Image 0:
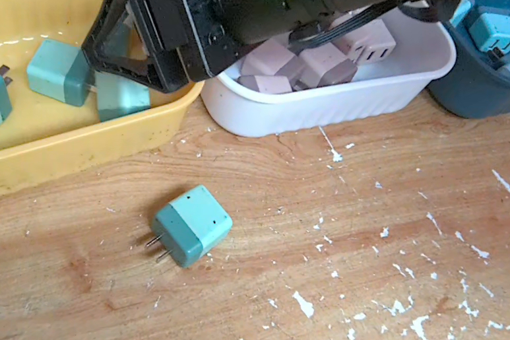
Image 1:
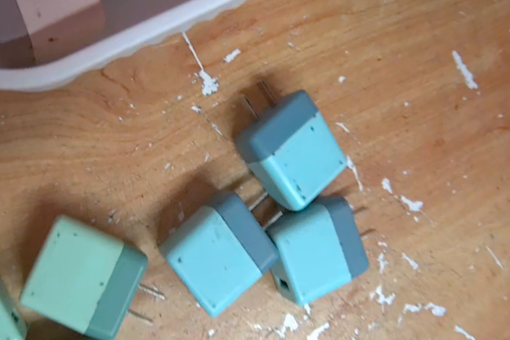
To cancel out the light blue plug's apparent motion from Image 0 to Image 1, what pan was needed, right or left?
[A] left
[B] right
[B]
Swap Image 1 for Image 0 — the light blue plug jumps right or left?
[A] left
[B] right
[A]
